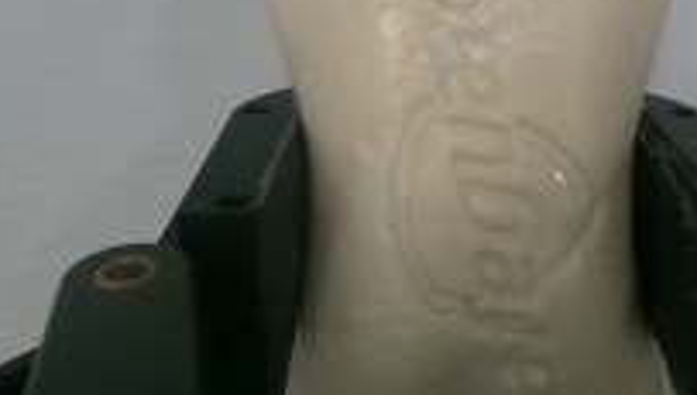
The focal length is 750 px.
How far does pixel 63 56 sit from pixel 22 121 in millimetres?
12

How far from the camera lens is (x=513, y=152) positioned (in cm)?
7.3

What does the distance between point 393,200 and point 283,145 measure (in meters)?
0.018

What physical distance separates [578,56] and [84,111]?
83 millimetres

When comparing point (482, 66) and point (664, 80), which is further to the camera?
point (664, 80)

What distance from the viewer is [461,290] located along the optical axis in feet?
0.240

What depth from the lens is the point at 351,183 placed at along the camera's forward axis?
3.06 inches

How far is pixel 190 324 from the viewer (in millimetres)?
66

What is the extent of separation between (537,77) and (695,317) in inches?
1.16

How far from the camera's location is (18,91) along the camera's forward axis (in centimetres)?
12.6

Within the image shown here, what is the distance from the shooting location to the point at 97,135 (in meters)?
0.124

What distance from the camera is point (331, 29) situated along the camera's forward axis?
0.257 ft

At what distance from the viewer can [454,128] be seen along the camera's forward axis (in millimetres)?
74

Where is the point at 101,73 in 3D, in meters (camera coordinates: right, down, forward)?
(-0.040, -0.020, 0.125)

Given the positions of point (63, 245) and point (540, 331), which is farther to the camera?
point (63, 245)

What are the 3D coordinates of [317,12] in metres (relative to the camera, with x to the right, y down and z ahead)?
(-0.003, -0.020, 0.079)

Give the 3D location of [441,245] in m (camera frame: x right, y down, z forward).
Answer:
(0.009, 0.005, 0.073)

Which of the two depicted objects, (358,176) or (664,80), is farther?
(664,80)

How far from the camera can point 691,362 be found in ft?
0.244

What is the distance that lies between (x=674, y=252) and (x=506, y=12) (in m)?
0.032

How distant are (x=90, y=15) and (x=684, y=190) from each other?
0.316 feet
